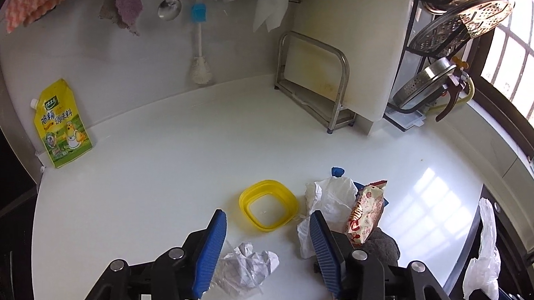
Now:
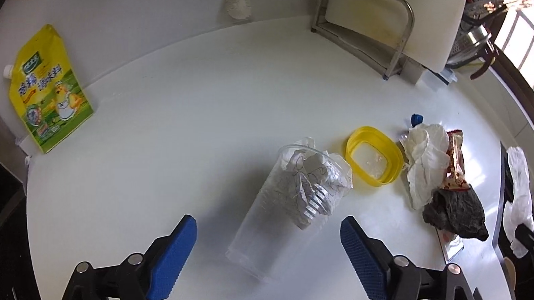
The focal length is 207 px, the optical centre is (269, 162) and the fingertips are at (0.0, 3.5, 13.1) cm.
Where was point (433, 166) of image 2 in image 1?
[330, 219]
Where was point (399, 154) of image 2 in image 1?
[297, 205]
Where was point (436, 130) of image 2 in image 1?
[342, 183]
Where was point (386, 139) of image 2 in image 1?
[288, 192]
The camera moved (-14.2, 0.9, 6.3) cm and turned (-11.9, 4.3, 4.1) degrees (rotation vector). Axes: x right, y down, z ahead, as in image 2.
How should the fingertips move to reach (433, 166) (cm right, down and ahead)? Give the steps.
In image 1: (330, 219)
Lens distortion: too large to triangulate
Estimated depth ≈ 19.7 cm
Right of the camera ≈ 20.3 cm
Down from the camera ≈ 0.5 cm
Offset = (right, down, depth) - fingertips = (20.3, 0.5, 19.7) - (0.0, 3.5, 13.1) = (20.3, -3.0, 6.6) cm
Would the fingertips close on that exact spot? no
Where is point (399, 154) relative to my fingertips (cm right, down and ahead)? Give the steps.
In image 1: (297, 205)
Lens distortion: too large to triangulate
Estimated depth ≈ 22.0 cm
Right of the camera ≈ 16.1 cm
Down from the camera ≈ -1.0 cm
Offset = (right, down, depth) - fingertips = (16.1, -1.0, 22.0) - (0.0, 3.5, 13.1) = (16.1, -4.5, 8.9) cm
Would the fingertips close on that exact spot? no
